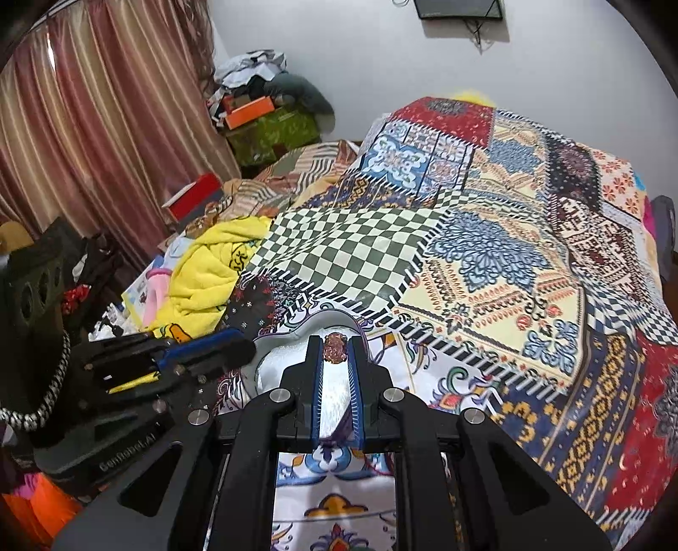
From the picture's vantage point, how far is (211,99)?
1.422 m

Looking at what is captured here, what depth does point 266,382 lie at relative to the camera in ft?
0.623

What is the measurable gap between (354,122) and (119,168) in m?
1.519

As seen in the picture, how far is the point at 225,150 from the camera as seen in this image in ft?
5.038

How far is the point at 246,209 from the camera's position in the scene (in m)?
0.776

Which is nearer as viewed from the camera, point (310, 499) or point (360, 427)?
point (360, 427)

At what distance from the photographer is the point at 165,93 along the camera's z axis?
3.716 ft

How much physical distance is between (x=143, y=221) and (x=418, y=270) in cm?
172.0

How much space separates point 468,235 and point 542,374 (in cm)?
15.3

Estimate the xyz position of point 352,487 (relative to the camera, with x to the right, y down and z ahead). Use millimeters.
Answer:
(15, 143, 138)

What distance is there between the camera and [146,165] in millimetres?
1261

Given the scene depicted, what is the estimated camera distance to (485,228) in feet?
0.817

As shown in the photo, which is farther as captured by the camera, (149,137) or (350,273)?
(149,137)

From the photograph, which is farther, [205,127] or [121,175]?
[205,127]

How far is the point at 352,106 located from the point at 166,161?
1.248 metres

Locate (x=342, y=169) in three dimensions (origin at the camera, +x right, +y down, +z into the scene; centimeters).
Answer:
(4.4, -40.3, 89.7)

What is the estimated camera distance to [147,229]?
1.364 metres

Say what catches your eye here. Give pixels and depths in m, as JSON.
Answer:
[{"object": "oval pink-copper studded jewel", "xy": [334, 349], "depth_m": 0.121}]
